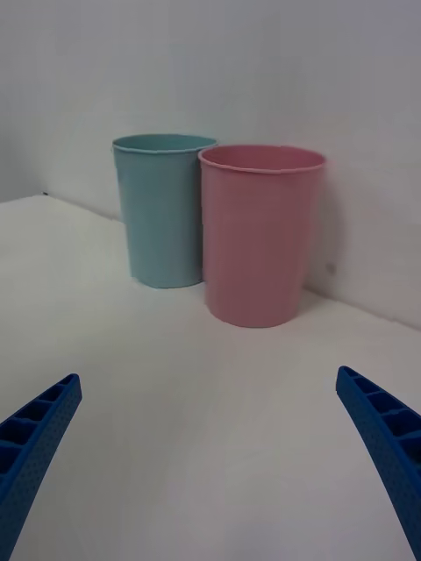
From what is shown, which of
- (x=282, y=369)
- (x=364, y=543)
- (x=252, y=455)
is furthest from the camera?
(x=282, y=369)

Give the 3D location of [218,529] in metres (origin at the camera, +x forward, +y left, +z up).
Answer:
(0.272, -0.010, -0.197)

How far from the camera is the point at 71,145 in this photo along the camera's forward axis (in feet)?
2.84

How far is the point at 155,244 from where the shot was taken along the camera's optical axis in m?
0.54

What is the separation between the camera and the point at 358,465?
31.9 cm

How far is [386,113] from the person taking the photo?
1.371 ft

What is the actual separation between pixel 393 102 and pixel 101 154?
619 millimetres

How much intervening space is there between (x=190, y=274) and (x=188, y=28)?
39.0cm

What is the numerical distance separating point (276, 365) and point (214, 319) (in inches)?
4.76

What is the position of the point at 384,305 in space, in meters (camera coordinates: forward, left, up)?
(0.517, -0.268, -0.034)

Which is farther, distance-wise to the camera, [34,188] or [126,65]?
[34,188]

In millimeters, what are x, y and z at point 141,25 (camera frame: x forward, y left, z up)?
(589, 113, 446)

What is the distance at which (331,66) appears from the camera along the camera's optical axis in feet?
1.43

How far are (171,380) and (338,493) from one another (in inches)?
8.02

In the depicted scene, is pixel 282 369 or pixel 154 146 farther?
pixel 154 146

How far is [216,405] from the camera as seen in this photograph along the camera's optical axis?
1.239 feet

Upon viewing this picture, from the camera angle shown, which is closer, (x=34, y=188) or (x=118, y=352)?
(x=118, y=352)

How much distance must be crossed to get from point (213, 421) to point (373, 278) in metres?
0.32

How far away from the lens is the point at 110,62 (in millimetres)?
669

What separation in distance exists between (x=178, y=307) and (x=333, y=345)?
0.761 ft

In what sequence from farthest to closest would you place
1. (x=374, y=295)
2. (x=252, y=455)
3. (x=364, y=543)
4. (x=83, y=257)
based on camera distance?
1. (x=83, y=257)
2. (x=374, y=295)
3. (x=252, y=455)
4. (x=364, y=543)

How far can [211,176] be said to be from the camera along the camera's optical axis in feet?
1.36

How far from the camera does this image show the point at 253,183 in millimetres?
384
